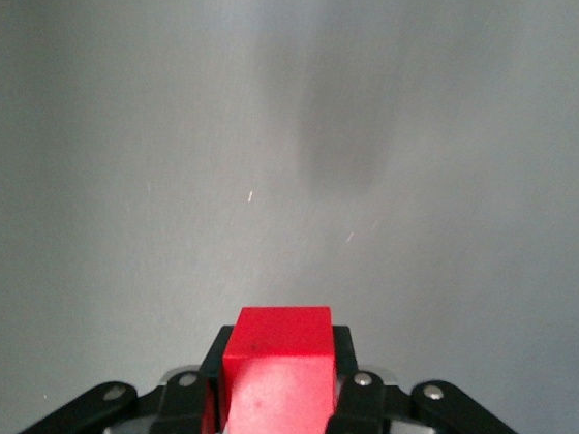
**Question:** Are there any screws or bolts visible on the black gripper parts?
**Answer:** Yes, round silver screw heads can be seen on the black parts.

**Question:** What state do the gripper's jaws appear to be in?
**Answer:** The jaws appear to be closed on a red block.

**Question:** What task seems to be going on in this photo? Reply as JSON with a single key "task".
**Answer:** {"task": "gripping a red block"}

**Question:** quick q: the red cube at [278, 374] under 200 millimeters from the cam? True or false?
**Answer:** true

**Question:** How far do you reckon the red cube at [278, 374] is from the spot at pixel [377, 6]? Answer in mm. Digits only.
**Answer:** 194

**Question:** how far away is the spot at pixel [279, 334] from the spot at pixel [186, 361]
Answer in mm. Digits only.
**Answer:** 183

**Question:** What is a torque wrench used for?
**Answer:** Tightening bolts to a set torque

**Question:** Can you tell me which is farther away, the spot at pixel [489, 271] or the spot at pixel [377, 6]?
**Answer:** spot at pixel [489, 271]

